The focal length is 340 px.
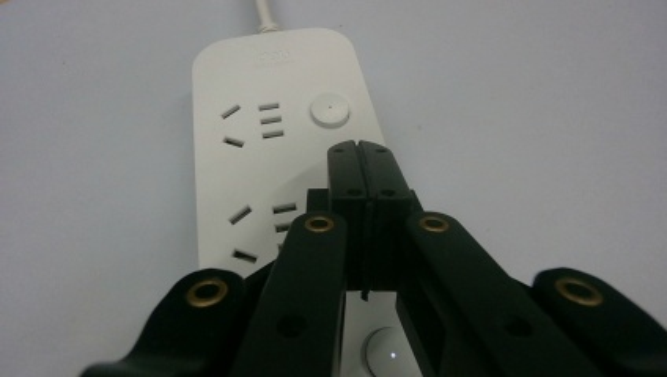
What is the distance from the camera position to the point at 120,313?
0.125m

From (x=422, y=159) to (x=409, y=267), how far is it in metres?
0.092

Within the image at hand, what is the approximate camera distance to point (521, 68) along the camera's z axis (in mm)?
185

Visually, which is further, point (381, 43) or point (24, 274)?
point (381, 43)

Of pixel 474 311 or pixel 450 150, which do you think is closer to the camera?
pixel 474 311

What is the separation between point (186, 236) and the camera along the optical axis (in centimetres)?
13.7

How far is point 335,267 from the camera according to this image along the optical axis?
0.064 m

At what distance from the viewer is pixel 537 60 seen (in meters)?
0.189

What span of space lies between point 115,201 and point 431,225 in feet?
0.432

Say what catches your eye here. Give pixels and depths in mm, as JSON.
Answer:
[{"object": "power strip", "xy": [250, 157], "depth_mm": 119}, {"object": "round white button", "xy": [329, 110], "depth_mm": 126}]

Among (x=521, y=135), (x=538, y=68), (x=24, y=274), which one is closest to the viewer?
(x=24, y=274)

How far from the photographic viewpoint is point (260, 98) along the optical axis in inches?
5.11

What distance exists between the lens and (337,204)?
0.082 m

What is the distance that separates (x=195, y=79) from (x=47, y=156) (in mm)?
82

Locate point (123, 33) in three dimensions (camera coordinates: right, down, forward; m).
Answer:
(-0.116, -0.085, 0.186)

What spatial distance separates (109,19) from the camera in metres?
0.191

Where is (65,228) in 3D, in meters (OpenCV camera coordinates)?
(-0.110, 0.016, 0.138)

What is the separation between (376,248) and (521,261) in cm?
8.8
